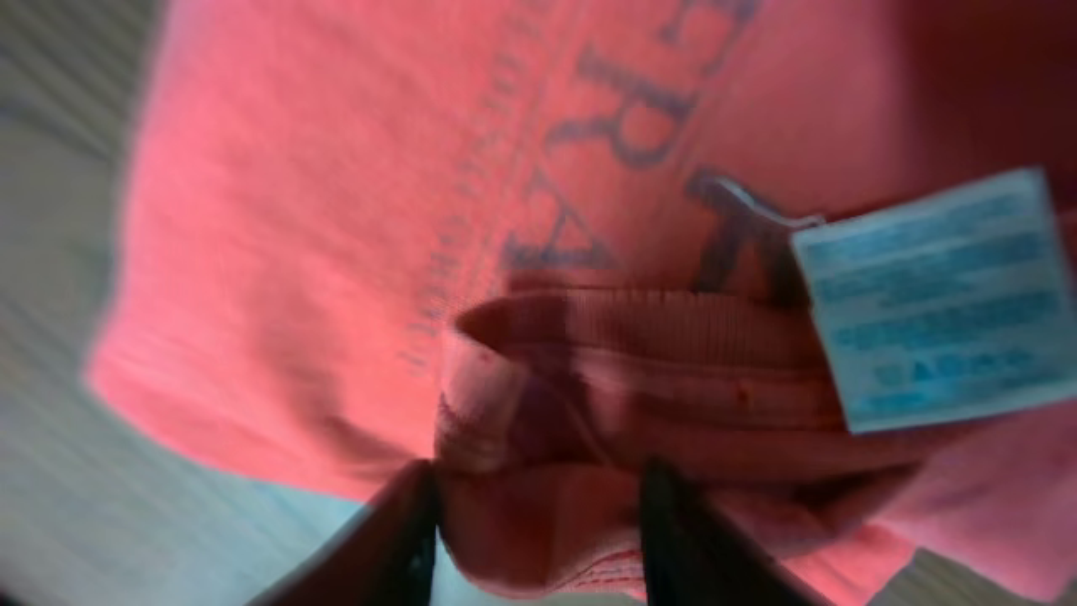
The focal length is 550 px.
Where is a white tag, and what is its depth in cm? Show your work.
Location: (936, 275)
Endpoints: (916, 202), (976, 416)
Apparent size = √((976 - 916)² + (416 - 202)²) = 222 px
Physical size ≈ 3.7 cm
Depth = focal length × physical size / apparent size = 550 × 3.7 / 222 = 9.2 cm
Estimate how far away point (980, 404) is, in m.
0.088
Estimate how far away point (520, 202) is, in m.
0.104
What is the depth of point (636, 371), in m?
0.100
